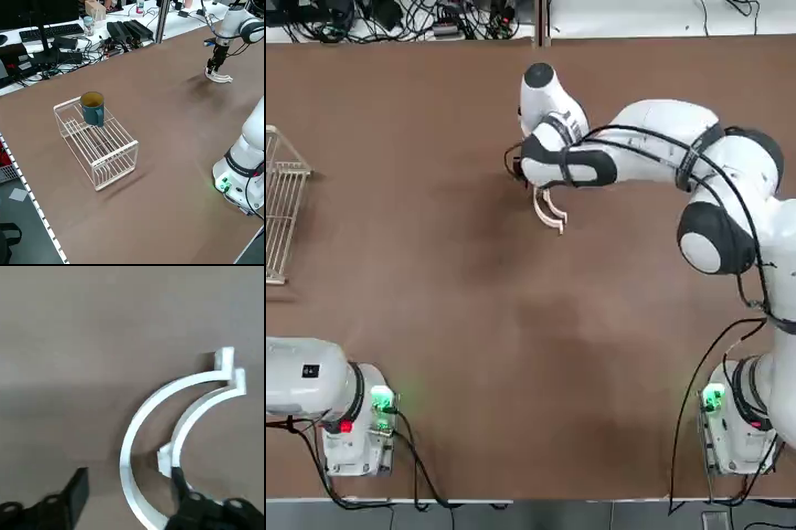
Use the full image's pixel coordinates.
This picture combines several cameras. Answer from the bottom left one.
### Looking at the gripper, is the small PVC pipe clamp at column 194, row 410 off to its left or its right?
right

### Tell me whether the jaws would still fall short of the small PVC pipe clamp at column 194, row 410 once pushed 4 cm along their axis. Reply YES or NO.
NO

